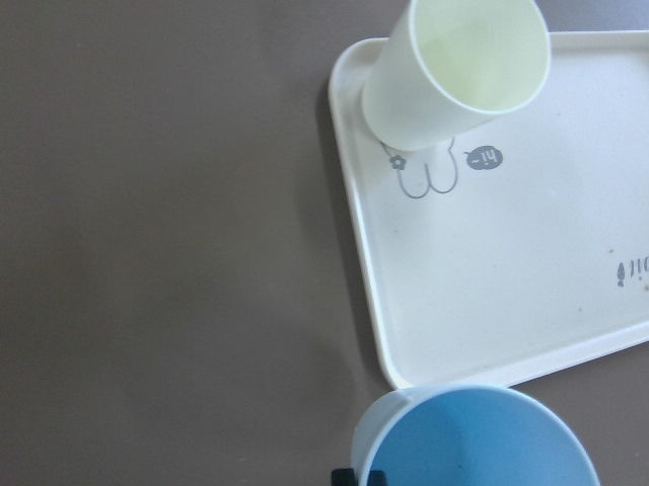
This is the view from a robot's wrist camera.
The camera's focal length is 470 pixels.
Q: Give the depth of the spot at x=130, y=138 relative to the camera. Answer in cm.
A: About 24.8 cm from the camera.
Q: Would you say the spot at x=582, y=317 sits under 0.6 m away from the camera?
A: yes
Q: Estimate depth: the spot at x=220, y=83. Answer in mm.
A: That's 266 mm.
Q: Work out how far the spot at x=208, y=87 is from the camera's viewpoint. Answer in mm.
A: Approximately 264 mm.
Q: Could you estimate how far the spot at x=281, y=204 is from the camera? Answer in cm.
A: 26.7 cm from the camera.
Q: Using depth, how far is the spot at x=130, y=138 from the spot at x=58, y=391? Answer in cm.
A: About 13.0 cm.
